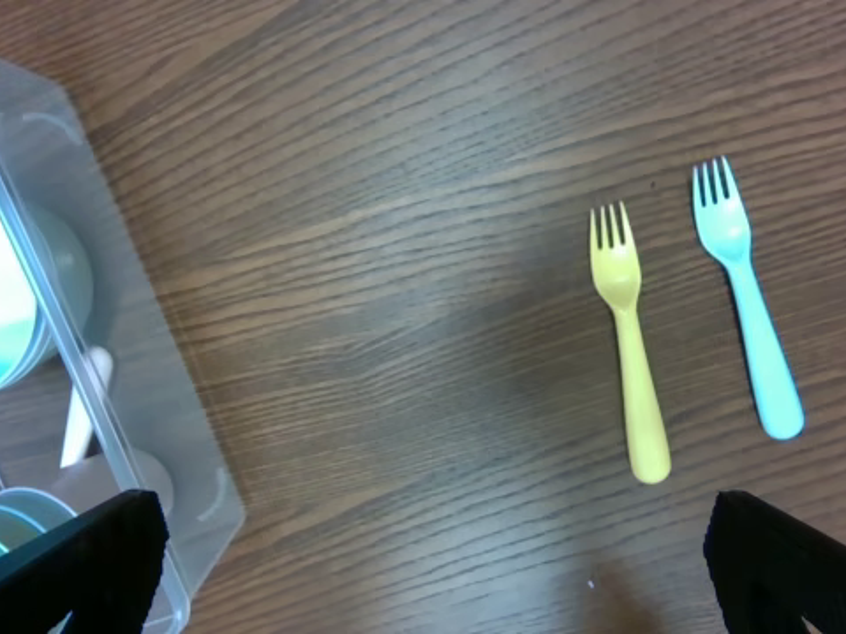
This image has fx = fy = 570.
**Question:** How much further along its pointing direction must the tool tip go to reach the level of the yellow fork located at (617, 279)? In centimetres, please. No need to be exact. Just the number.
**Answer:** 22

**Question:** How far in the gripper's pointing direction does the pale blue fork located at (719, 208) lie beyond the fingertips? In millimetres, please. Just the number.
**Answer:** 224

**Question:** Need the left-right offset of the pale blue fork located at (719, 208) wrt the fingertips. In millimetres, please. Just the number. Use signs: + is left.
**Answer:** -152

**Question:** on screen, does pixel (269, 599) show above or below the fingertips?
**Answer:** Below

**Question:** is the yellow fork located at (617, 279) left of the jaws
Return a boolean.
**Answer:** False

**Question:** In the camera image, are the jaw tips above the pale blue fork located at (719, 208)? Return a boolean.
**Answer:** False

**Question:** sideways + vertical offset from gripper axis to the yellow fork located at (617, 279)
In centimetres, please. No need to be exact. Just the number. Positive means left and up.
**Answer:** -10, -4

